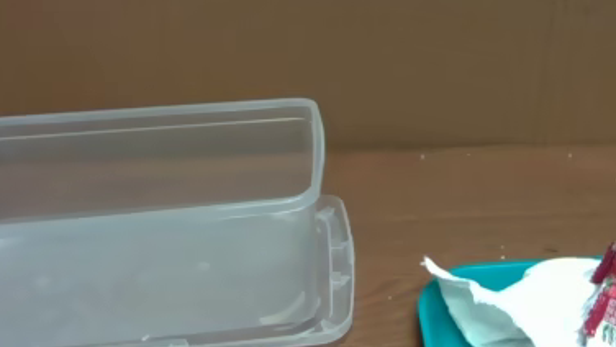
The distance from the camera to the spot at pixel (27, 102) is 25.2 inches.
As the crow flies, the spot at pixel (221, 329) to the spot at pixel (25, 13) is 16.6 inches.
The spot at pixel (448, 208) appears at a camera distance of 18.8 inches.
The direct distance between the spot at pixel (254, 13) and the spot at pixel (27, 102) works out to 10.8 inches.
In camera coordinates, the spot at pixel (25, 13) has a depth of 23.5 inches.
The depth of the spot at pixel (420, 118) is 23.4 inches.
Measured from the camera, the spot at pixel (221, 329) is 13.8 inches away.
